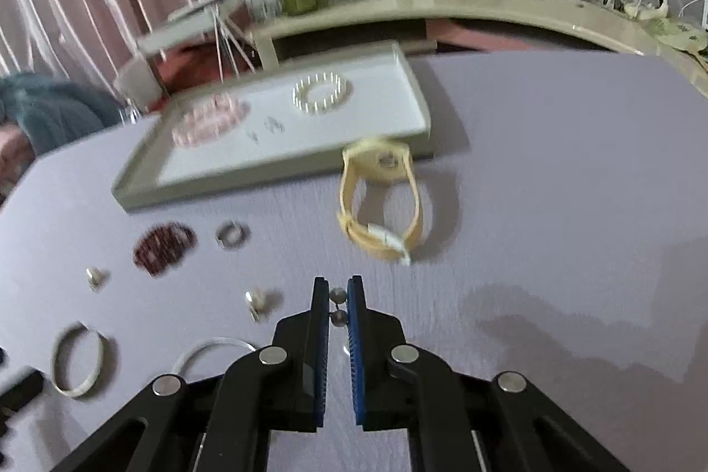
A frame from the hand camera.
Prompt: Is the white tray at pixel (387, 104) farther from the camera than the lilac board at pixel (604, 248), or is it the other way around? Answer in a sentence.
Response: The white tray is farther.

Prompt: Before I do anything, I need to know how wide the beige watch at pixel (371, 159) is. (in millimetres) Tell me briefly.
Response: roughly 57 millimeters

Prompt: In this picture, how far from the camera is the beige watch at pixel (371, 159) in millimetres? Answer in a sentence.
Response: It's about 231 millimeters away.

